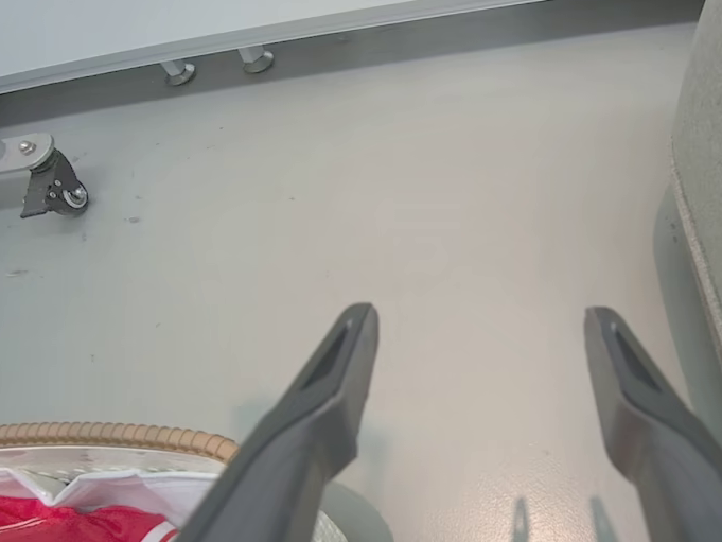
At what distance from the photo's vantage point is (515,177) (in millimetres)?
460

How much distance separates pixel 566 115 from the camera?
478 mm

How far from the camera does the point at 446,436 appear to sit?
367 mm

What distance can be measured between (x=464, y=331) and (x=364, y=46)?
0.388m

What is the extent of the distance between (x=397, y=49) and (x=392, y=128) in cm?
12.6

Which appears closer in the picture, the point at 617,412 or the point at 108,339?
the point at 617,412

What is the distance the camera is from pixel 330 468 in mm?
86

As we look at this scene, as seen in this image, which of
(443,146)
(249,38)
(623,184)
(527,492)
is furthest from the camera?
(249,38)

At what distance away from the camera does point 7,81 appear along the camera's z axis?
65.4cm

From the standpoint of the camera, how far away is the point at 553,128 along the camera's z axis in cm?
47.4

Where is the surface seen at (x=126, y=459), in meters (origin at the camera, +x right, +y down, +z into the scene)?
(-0.123, 0.102, 0.303)

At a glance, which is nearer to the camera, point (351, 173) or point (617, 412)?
point (617, 412)

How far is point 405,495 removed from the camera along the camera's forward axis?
357 mm

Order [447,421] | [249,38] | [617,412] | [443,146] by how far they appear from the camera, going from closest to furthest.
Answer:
1. [617,412]
2. [447,421]
3. [443,146]
4. [249,38]

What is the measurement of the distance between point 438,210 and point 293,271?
141mm

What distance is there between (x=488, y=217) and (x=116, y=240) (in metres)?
0.378

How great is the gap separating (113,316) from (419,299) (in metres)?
0.289

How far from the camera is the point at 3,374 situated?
1.747 ft

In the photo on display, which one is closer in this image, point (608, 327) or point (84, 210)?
point (608, 327)

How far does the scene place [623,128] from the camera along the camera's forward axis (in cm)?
44.8

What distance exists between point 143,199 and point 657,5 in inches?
23.12

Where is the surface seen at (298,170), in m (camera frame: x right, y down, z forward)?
(-0.060, -0.101, 0.549)

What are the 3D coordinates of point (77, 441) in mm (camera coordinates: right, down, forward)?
(-140, 86, 287)
